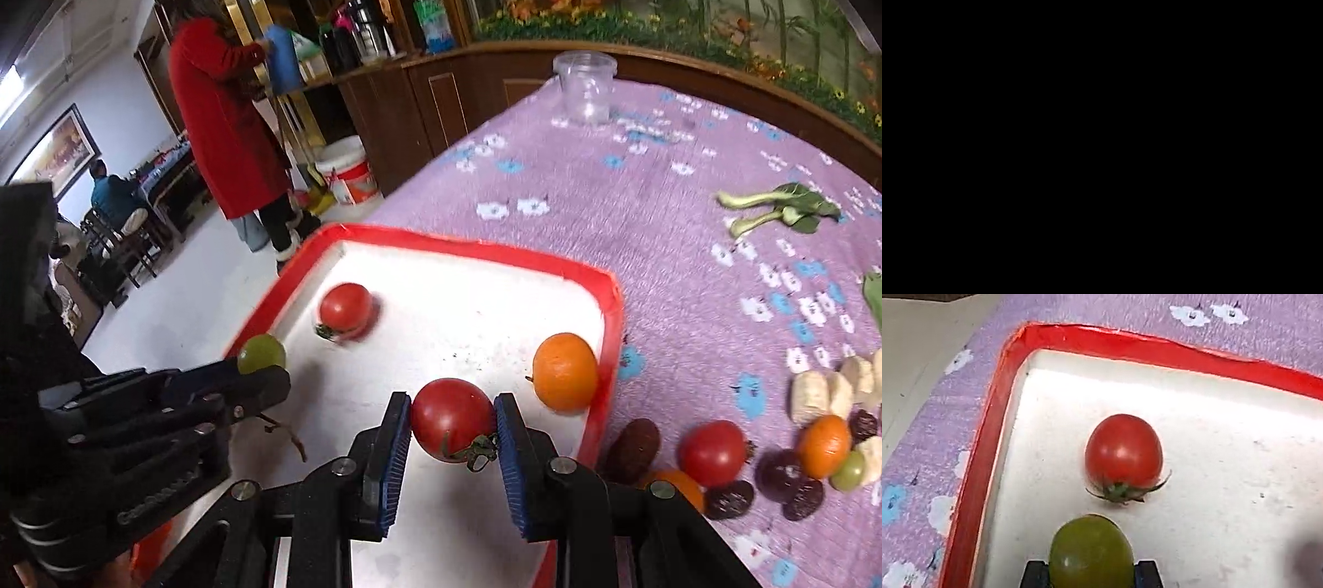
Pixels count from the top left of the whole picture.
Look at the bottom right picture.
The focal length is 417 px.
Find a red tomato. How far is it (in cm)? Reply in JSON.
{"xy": [1123, 452], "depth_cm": 15.5}
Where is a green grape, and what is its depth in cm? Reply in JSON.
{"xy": [1090, 568], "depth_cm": 11.2}
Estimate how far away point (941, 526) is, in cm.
16.7
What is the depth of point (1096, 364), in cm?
20.1
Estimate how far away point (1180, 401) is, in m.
0.206
